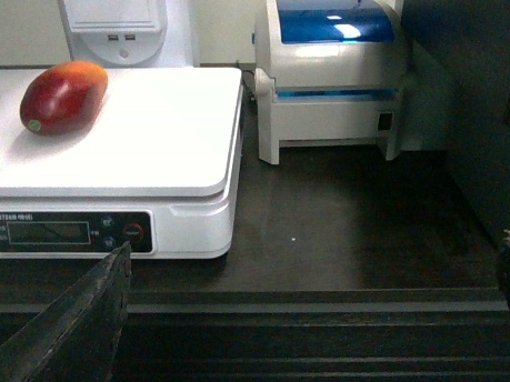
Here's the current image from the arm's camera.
Edge to edge, how wide is the mango at pixel (62,97) (millimetres)? Roughly is fine. Tell me briefly.
roughly 71 mm

How far is the mango at pixel (62,97) from me, looking through this camera (millimetres)? Roughly is fine. Tell me briefly.
Close to 397 mm.

